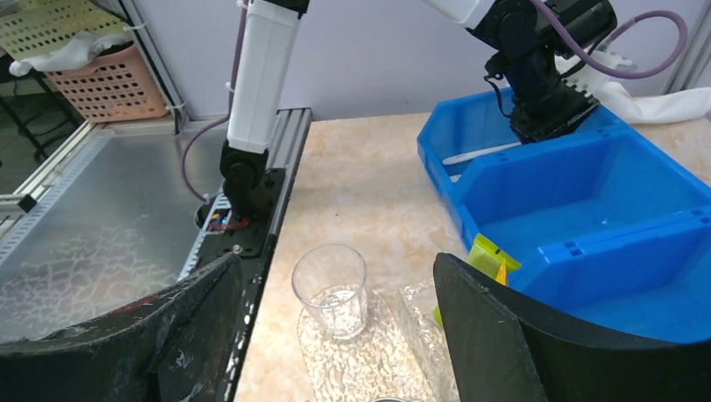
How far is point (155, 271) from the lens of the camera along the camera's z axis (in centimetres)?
56.7

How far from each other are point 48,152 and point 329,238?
2.590m

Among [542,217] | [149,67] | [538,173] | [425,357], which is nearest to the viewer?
[425,357]

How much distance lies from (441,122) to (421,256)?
0.214 meters

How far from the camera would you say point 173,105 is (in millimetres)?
847

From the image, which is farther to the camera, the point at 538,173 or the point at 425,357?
the point at 538,173

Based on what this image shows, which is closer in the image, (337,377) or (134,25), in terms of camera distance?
(337,377)

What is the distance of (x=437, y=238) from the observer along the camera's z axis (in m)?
0.545

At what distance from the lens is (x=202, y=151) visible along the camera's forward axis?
30.88 inches

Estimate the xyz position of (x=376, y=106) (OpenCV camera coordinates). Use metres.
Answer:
(0.045, -0.206, 0.837)

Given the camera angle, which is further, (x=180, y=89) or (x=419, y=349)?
(x=180, y=89)

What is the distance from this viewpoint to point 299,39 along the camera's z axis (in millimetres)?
746

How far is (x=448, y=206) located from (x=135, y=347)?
506 mm

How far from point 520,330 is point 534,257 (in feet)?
1.131

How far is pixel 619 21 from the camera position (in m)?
0.678

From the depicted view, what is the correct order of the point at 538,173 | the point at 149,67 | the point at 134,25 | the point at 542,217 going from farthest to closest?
1. the point at 149,67
2. the point at 134,25
3. the point at 542,217
4. the point at 538,173

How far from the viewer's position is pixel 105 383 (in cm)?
6.2

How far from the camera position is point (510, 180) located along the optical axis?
49.7 cm

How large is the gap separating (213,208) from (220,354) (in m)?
0.569

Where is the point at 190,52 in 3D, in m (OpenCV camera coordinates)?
(-0.340, -0.305, 0.779)

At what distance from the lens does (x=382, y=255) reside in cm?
53.9

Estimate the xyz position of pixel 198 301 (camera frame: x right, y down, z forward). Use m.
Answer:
(-0.042, 0.027, 0.102)

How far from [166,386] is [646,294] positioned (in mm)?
527
